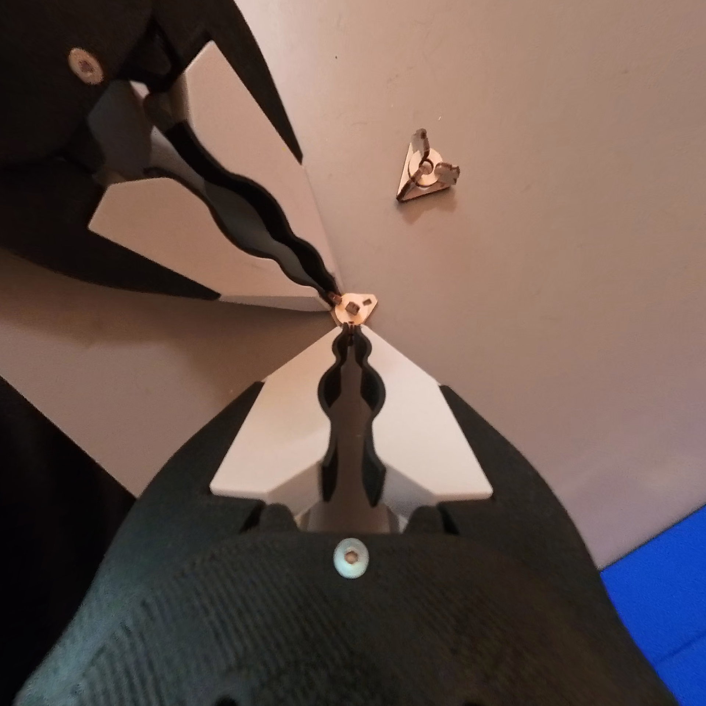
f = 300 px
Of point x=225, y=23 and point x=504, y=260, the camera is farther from point x=504, y=260.
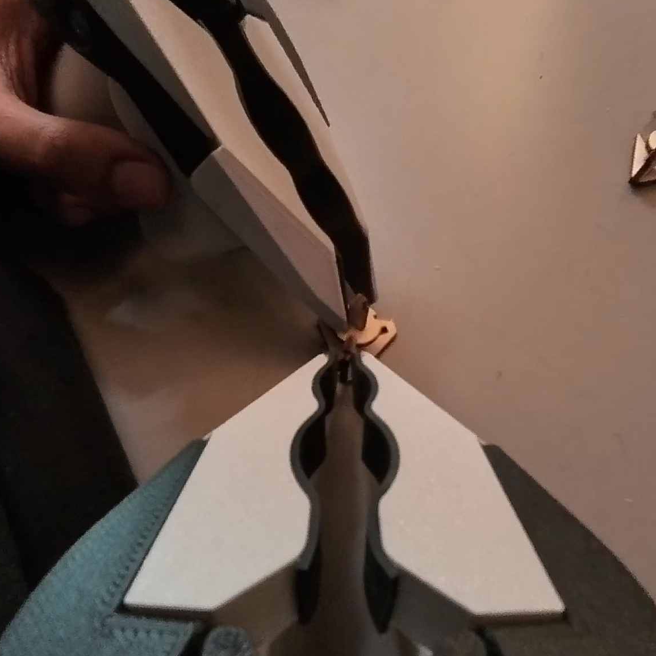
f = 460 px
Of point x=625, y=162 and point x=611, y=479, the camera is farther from point x=625, y=162.
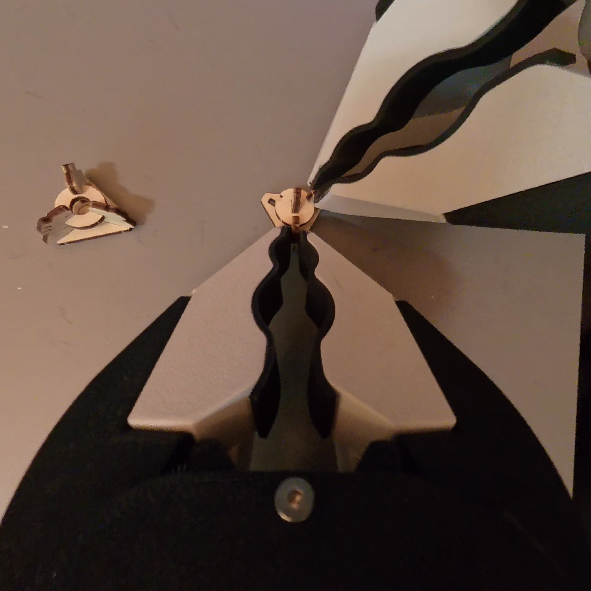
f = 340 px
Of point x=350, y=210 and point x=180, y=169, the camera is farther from point x=180, y=169.
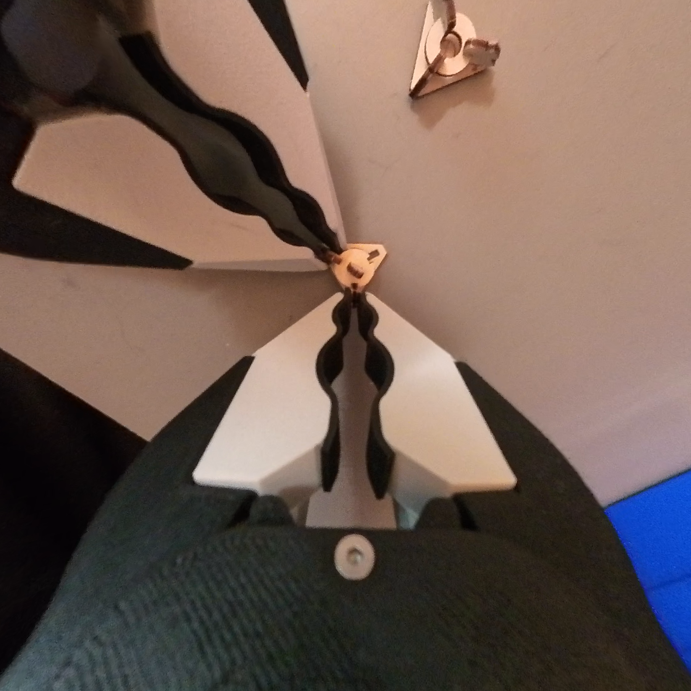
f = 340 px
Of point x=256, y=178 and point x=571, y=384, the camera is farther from point x=571, y=384.
